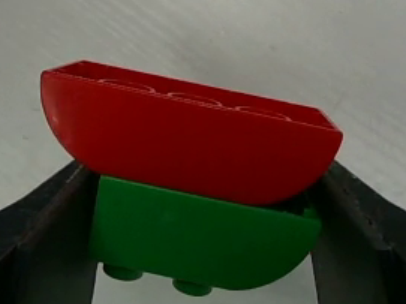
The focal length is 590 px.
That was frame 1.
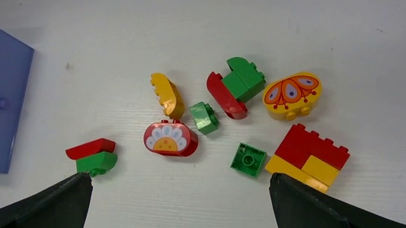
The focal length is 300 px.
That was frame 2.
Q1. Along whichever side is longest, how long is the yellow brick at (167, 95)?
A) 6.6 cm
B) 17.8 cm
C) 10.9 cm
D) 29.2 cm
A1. A

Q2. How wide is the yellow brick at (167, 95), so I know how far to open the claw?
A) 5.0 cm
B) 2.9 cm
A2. B

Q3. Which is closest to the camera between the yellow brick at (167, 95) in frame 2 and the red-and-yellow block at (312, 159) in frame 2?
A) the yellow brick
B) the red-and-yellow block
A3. B

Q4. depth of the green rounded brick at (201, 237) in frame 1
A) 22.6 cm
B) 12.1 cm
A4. B

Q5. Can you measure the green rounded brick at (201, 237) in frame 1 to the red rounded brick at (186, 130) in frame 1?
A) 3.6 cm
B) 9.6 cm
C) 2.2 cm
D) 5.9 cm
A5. C

